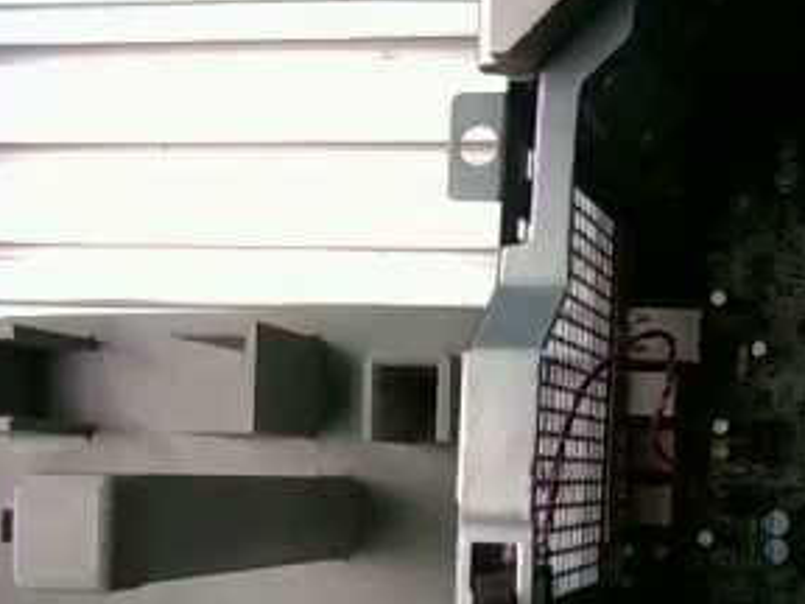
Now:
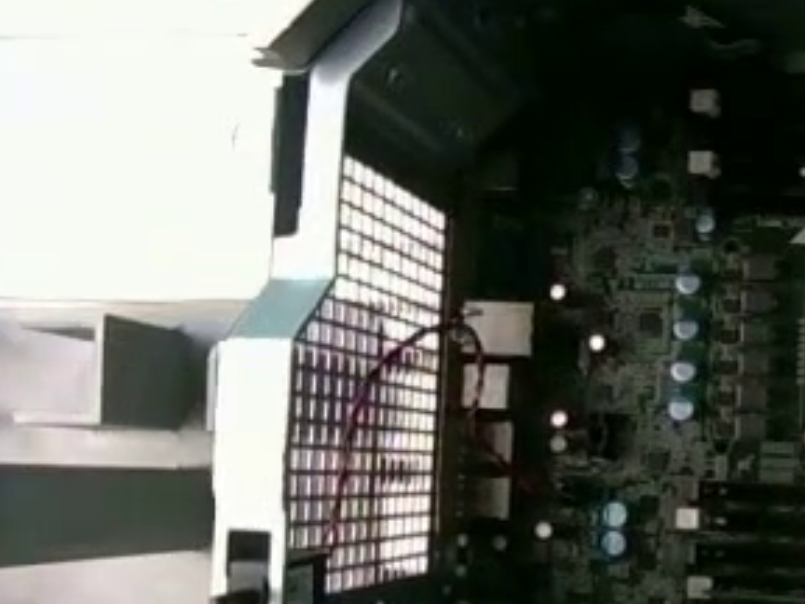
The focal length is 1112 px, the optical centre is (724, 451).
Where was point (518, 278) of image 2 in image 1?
[677, 284]
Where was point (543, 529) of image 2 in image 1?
[705, 538]
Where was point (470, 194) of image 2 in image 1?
[630, 199]
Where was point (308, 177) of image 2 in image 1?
[538, 185]
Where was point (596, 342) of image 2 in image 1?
[759, 348]
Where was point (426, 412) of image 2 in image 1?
[600, 420]
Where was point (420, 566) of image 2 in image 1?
[594, 575]
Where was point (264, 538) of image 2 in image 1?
[507, 550]
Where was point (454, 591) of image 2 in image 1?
[622, 601]
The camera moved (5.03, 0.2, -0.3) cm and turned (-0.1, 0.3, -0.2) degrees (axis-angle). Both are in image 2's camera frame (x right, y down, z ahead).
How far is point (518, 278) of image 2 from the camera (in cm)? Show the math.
Same point in image 1: (677, 284)
Lens distortion: small
Without the rotation = (677, 284) rotated by (0.1, -0.3, 0.2) degrees = (672, 282)
Shift in x = 672 - 518 = 154 px
Pixels from centre = 672 - 724 = -52 px
Depth = (focal length · move right - pixels from centre · move ahead) / shift = (1112 · 5.03 - (-52) · (-0.3)) / 154 = (5593.36 - 15.6) / 154 = 5577.76 / 154 = 36.2 cm
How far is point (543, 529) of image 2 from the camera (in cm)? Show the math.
Same point in image 1: (705, 538)
Lens distortion: small
Without the rotation = (705, 538) rotated by (0.1, -0.3, 0.2) degrees = (699, 536)
Shift in x = 699 - 543 = 156 px
Pixels from centre = 699 - 724 = -25 px
Depth = (focal length · move right - pixels from centre · move ahead) / shift = (1112 · 5.03 - (-25) · (-0.3)) / 156 = (5593.36 - 7.5) / 156 = 5585.86 / 156 = 35.8 cm
